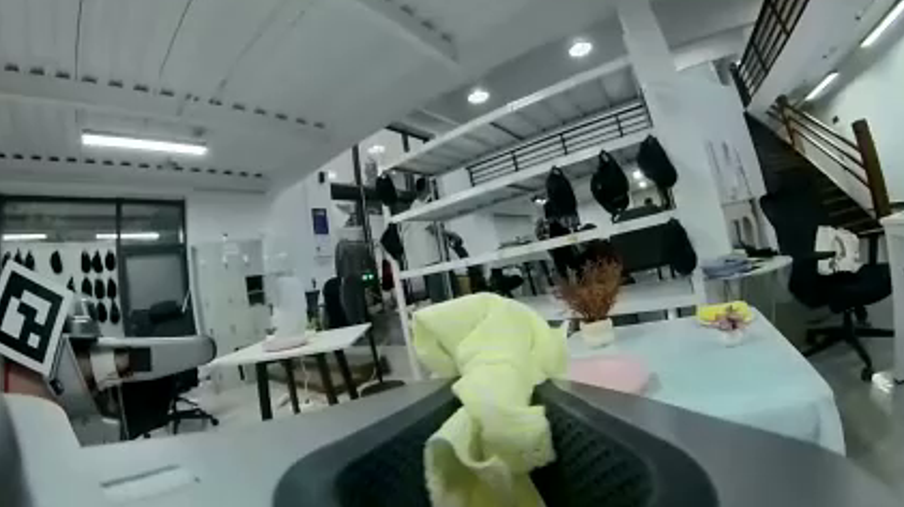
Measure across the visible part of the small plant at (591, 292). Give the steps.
Actual size ≈ 19.9 cm
Edge pixels: (572, 309), (621, 267)
Apparent size = √((621 − 572)² + (309 − 267)²) = 65 px
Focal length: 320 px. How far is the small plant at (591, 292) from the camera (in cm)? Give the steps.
Depth = focal length × actual size / apparent size = 320 × 19.9 / 65 = 98.0 cm
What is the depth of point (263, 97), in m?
2.572
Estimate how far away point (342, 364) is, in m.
1.643
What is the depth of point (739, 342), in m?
0.656
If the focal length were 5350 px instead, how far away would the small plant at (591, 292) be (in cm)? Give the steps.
Depth = focal length × actual size / apparent size = 5350 × 19.9 / 65 = 1637.9 cm
